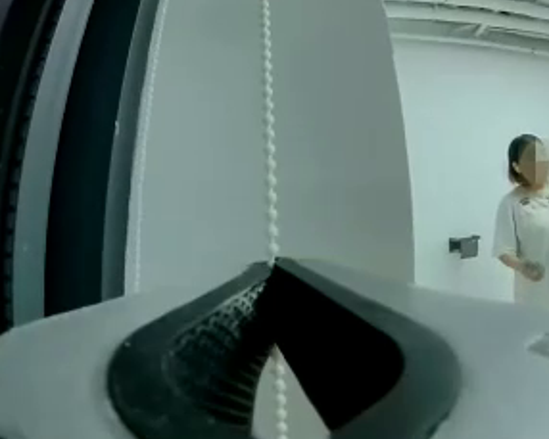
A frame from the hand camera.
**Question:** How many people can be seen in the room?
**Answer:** One

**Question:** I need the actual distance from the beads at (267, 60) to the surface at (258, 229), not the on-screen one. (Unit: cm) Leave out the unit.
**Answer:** 14

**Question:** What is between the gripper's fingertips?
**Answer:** A white beaded chain

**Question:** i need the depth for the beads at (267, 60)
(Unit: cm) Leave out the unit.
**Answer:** 21

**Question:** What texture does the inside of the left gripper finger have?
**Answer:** Ridged and bumpy

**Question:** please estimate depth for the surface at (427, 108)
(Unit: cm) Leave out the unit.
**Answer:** 169

